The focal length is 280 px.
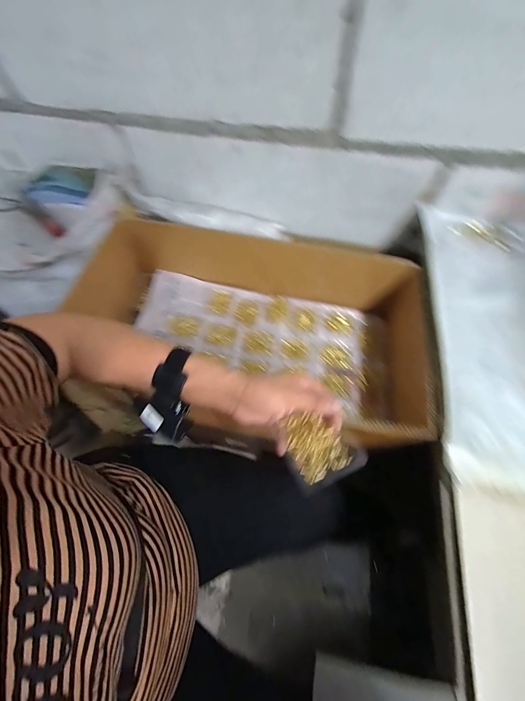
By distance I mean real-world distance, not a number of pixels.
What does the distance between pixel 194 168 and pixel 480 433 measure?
2.240 feet

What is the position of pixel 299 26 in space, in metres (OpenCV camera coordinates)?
(0.050, -0.441, 0.387)

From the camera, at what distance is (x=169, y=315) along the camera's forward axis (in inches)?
24.26

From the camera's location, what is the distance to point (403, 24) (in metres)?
0.356

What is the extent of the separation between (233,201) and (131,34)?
283 millimetres

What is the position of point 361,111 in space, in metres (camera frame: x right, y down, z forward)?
(0.156, -0.374, 0.444)

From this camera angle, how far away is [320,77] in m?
0.437

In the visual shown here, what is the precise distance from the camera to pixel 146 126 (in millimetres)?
538

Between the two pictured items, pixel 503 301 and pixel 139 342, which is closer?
pixel 139 342

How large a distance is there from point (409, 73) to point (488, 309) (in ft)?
1.182

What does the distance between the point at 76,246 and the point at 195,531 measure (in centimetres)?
57.9

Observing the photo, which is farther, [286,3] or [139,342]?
[286,3]

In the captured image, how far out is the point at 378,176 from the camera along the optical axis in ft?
1.735

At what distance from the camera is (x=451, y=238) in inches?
20.86

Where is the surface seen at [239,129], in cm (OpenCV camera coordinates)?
(-4.1, -39.6, 50.9)

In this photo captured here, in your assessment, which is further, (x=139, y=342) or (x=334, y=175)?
(x=334, y=175)

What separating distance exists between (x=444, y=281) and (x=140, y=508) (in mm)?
585

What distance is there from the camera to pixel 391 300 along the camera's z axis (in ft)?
1.958

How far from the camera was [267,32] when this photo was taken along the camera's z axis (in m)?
0.392

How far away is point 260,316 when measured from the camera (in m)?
0.640

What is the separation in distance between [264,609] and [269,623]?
0.040 meters

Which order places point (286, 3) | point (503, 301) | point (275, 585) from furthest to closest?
point (275, 585), point (503, 301), point (286, 3)

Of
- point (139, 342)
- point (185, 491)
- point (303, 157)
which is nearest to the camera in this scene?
point (139, 342)
